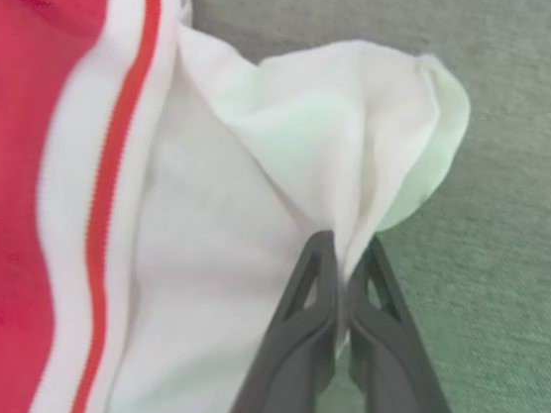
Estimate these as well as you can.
> Calculate the distance from point <275, 4> to point <450, 368>. Report lengths in mm. Answer in a sentence.
I'd say 99 millimetres.
> camera to point <450, 368> distance pls
Report lengths in mm. Answer in a sentence.
Point <450, 368> sits about 117 millimetres away.
> Estimate depth: point <199, 271>. Report lengths in mm. Tell me briefly.
Roughly 115 millimetres.
> What's the distance from my viewpoint to point <77, 172>, in mm? Answer in a sentence.
I'd estimate 115 millimetres.
> the depth at point <275, 4>, in mm? Answer in a sentence.
I'd estimate 121 millimetres.
> What is the depth value of point <116, 40>, in mm? Tell me briefly.
115 millimetres.
